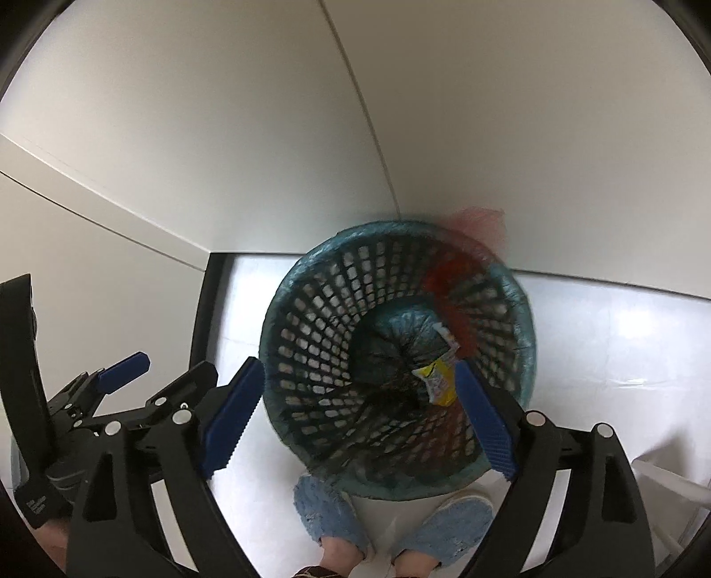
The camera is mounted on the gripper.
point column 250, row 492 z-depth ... 50 centimeters
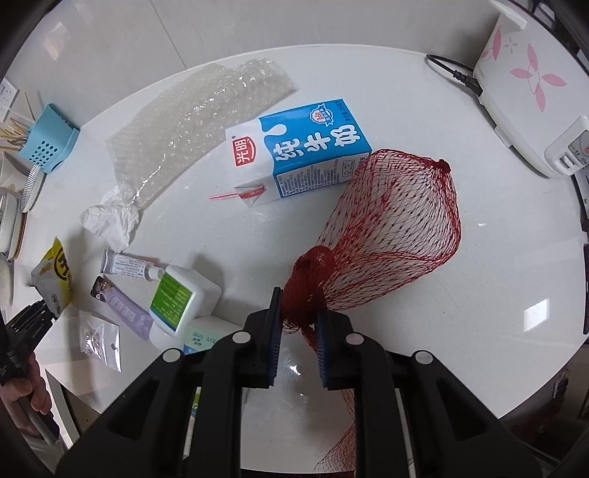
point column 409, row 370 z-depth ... 6 centimeters
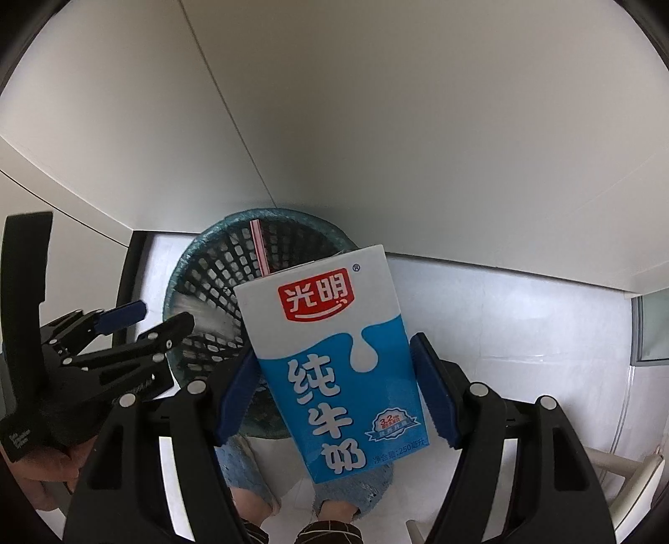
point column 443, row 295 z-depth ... 50 centimeters
